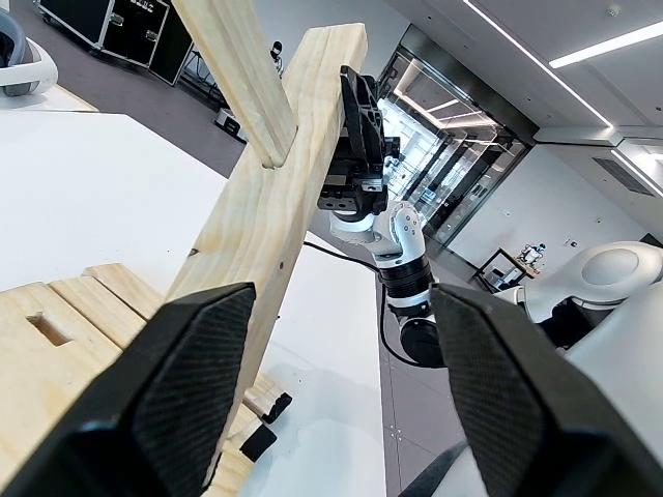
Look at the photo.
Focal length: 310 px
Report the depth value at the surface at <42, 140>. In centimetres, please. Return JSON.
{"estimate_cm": 45.3}
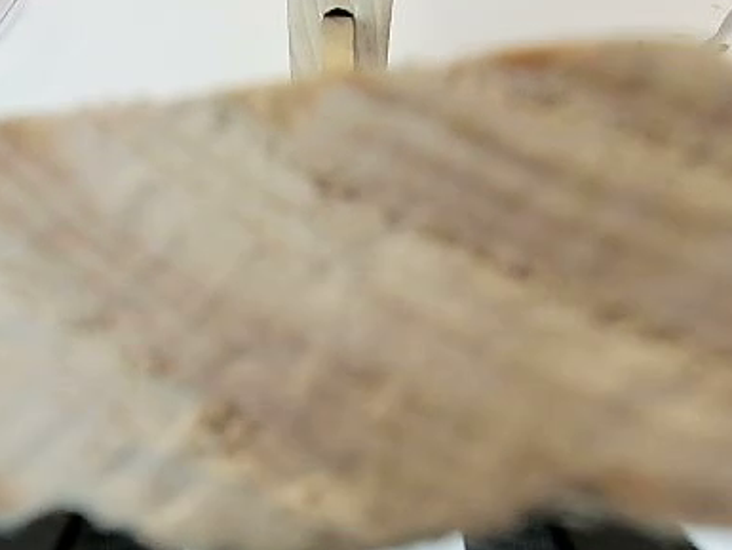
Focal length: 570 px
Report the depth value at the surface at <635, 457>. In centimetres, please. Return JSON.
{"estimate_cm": 7.0}
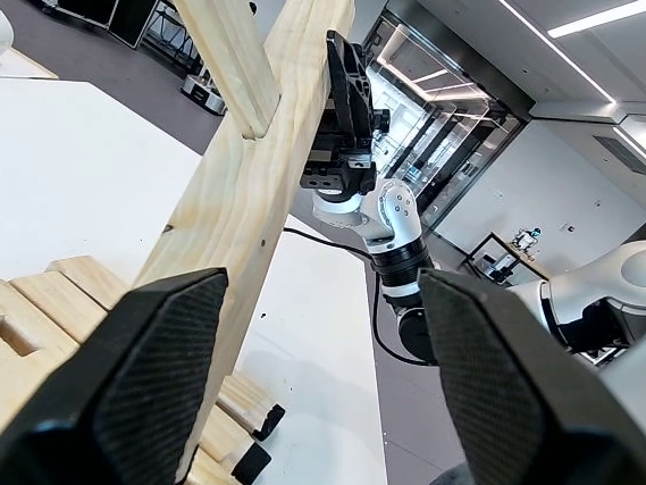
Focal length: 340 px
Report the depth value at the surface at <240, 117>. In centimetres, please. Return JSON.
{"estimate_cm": 16.6}
